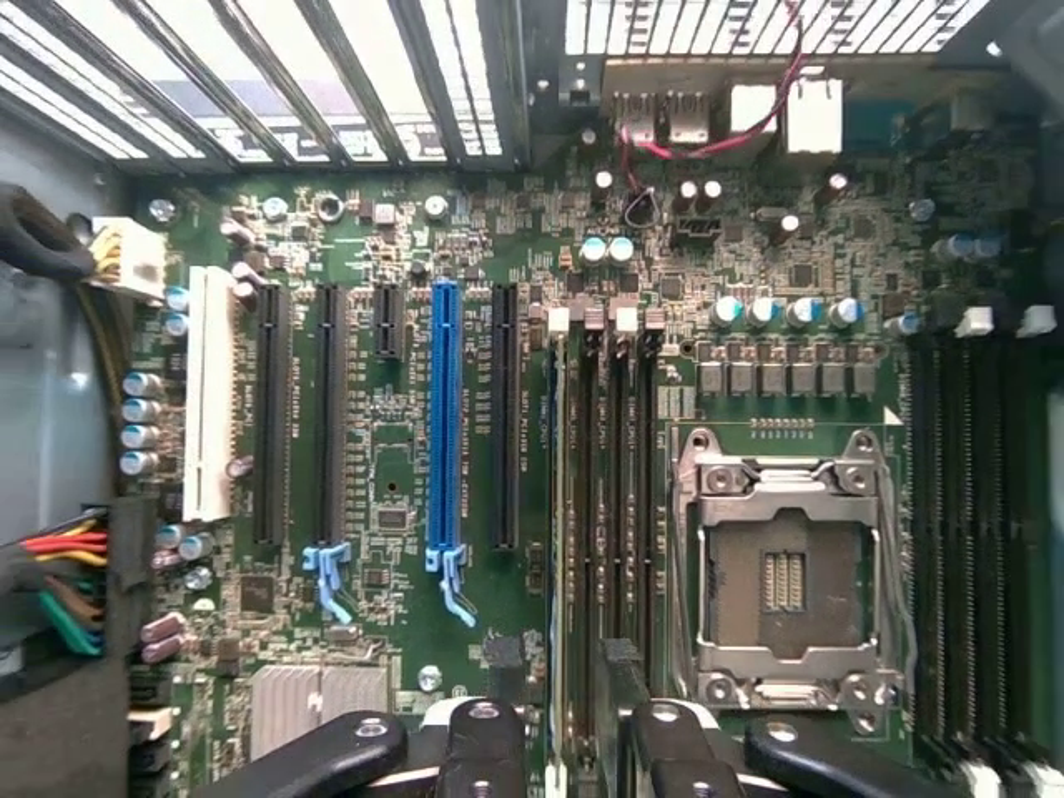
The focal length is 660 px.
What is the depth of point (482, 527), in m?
0.23
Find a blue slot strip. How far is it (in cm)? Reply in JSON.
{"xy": [444, 552], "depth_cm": 21.9}
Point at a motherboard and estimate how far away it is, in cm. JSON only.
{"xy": [486, 428], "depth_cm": 23.2}
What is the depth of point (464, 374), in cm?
23.3
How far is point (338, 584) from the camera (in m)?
0.22
